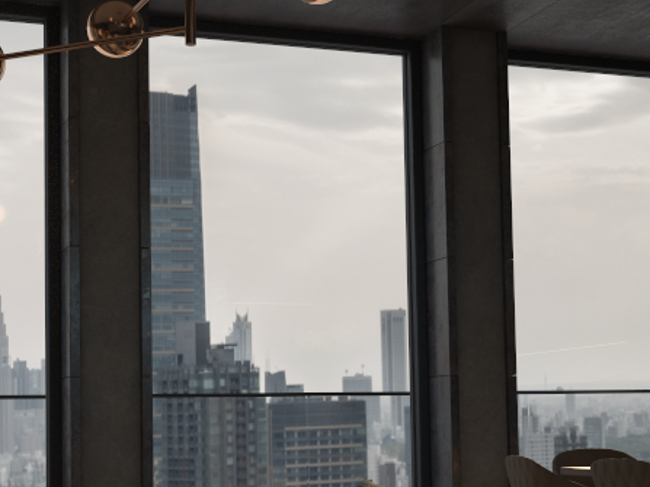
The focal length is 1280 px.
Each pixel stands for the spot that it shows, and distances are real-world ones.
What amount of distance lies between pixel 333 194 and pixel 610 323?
176 cm

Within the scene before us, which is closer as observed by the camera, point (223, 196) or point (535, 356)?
point (223, 196)

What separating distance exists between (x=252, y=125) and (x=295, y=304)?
3.07 feet

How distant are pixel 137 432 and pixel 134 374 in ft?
0.89

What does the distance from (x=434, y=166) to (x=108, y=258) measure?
5.94 feet

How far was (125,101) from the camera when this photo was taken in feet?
20.0

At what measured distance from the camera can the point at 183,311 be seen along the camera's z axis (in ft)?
20.8

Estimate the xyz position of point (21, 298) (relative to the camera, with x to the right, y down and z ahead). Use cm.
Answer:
(-144, 26, 607)

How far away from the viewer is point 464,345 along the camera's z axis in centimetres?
655

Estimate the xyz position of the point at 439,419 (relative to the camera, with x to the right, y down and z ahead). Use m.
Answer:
(0.59, 0.91, 6.55)

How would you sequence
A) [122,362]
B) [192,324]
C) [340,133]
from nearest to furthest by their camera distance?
1. [122,362]
2. [192,324]
3. [340,133]

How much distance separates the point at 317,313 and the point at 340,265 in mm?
284

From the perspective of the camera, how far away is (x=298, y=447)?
6444mm

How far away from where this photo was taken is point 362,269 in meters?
6.70

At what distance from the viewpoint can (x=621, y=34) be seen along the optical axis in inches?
273

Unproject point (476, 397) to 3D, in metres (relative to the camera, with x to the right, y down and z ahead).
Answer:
(0.77, 0.79, 6.53)

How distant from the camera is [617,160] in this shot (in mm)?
7341

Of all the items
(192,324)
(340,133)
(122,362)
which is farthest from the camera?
(340,133)

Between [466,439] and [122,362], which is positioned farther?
[466,439]

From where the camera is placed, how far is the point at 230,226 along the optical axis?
21.3 feet

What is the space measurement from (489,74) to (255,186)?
137 cm

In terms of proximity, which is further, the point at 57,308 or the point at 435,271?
the point at 435,271

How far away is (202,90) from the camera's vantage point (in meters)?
6.54
